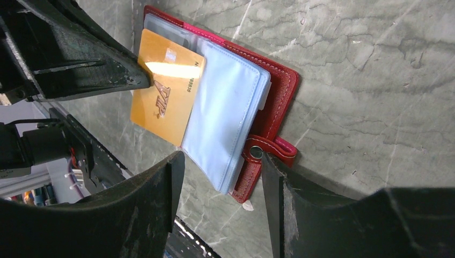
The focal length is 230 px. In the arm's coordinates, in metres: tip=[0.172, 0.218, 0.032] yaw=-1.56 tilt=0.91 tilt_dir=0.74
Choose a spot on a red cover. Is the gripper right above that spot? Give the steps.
Red cover: pixel (263, 138)
Where the gripper would land: (232, 153)
Error right in the picture ≈ 0.018 m
Error up in the picture ≈ 0.012 m
Picture right, in the arm's axes = (cos(yaw), sin(yaw)) = (cos(-1.56), sin(-1.56)) = (0.011, -1.000)
Picture up, in the arm's axes = (-sin(yaw), cos(yaw)) = (1.000, 0.011)
Move = error right × picture right + error up × picture up = 0.018 × (0.011, -1.000) + 0.012 × (1.000, 0.011) = (0.012, -0.018) m
New position = tip + move = (0.172, 0.218) + (0.012, -0.018) = (0.184, 0.200) m
Distance to move = √(0.012² + (-0.018)²) = 0.022 m
Lined up (within 0.02 m)? 0.022 ≥ 0.02, so no
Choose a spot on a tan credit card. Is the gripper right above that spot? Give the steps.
Tan credit card: pixel (161, 106)
Where the gripper would land: (232, 153)
Error right in the picture ≈ -0.071 m
Error up in the picture ≈ 0.026 m
Picture right, in the arm's axes = (cos(yaw), sin(yaw)) = (cos(-1.56), sin(-1.56)) = (0.011, -1.000)
Picture up, in the arm's axes = (-sin(yaw), cos(yaw)) = (1.000, 0.011)
Move = error right × picture right + error up × picture up = -0.071 × (0.011, -1.000) + 0.026 × (1.000, 0.011) = (0.025, 0.071) m
New position = tip + move = (0.172, 0.218) + (0.025, 0.071) = (0.197, 0.289) m
Distance to move = √(0.025² + 0.071²) = 0.075 m
Lined up (within 0.02 m)? 0.075 ≥ 0.02, so no
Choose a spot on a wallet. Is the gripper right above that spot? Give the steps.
Wallet: pixel (270, 86)
Where the gripper would land: (232, 153)
Error right in the picture ≈ 0.021 m
Error up in the picture ≈ 0.045 m
Picture right, in the arm's axes = (cos(yaw), sin(yaw)) = (cos(-1.56), sin(-1.56)) = (0.011, -1.000)
Picture up, in the arm's axes = (-sin(yaw), cos(yaw)) = (1.000, 0.011)
Move = error right × picture right + error up × picture up = 0.021 × (0.011, -1.000) + 0.045 × (1.000, 0.011) = (0.045, -0.021) m
New position = tip + move = (0.172, 0.218) + (0.045, -0.021) = (0.217, 0.197) m
Distance to move = √(0.045² + (-0.021)²) = 0.050 m
Lined up (within 0.02 m)? 0.050 ≥ 0.02, so no
